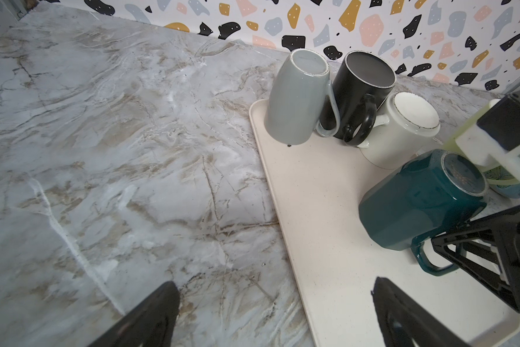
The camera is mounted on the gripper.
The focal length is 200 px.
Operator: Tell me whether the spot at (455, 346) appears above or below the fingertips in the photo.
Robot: below
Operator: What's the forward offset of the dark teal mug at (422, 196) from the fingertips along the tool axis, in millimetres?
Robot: 94
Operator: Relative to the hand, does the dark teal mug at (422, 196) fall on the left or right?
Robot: right
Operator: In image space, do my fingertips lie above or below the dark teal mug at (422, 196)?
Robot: below
